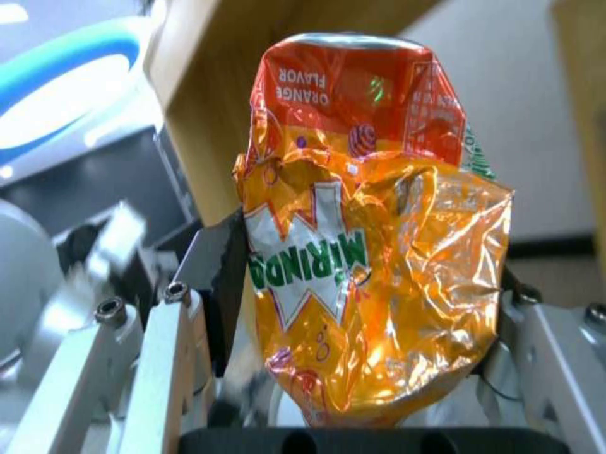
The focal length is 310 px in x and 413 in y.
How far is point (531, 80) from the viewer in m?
0.594

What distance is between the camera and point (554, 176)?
2.034ft

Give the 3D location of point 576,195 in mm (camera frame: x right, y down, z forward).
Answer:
(541, -48, 604)

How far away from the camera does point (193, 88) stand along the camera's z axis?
0.591 m

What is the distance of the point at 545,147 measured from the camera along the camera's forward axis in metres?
0.613

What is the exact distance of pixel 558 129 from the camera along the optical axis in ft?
1.933

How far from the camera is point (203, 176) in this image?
60.7 cm

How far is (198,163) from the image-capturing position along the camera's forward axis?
603 mm

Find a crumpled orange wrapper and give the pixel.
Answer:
(367, 265)

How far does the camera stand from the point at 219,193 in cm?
61.6
